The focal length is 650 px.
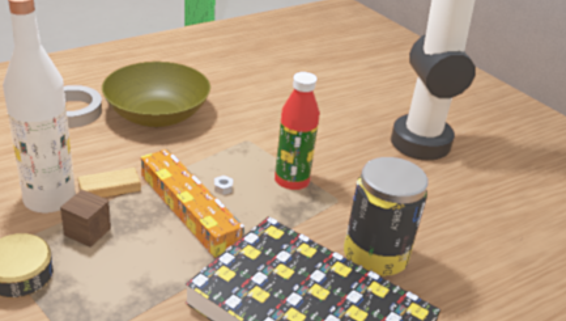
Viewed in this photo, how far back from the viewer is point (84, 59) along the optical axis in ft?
4.175

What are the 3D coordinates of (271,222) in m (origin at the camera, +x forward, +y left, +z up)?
(0.871, 0.016, -0.082)

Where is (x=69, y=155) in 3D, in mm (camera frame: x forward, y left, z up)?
(877, 294, 7)

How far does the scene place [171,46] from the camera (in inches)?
53.23

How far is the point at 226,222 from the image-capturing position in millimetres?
855

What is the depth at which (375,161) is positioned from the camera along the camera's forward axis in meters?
0.831

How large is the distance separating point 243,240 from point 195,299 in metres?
0.107

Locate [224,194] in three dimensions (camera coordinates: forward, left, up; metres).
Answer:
(0.961, 0.087, -0.050)

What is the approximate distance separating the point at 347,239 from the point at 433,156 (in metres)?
0.286

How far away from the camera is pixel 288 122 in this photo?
0.927 meters

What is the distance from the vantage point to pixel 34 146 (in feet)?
2.703

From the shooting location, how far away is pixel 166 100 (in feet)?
3.811

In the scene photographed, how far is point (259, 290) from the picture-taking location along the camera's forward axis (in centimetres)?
76.7

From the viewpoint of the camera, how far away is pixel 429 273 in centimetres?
87.3
